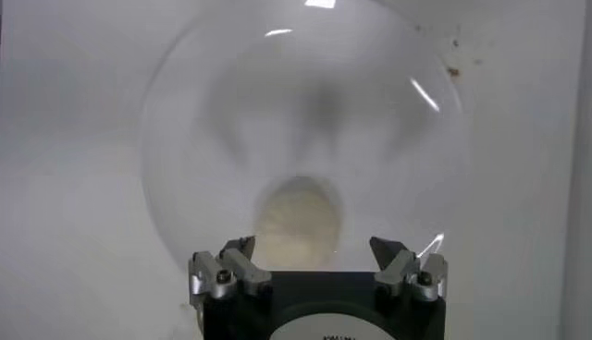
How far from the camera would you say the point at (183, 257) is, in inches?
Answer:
11.7 in.
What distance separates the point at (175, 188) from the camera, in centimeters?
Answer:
28.6 cm.
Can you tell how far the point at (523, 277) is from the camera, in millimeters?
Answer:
351 mm.
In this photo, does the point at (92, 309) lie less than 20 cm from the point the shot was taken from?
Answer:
No.
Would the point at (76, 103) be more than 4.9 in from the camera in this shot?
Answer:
Yes.
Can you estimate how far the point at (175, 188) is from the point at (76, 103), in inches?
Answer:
5.1 in.
